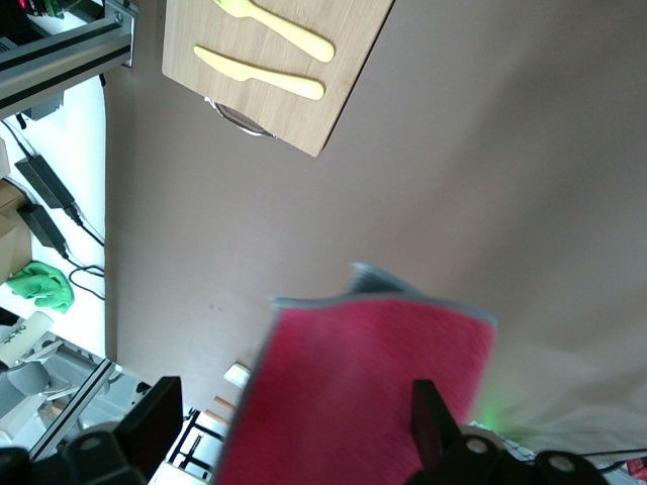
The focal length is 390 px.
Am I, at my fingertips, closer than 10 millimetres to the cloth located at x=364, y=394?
no
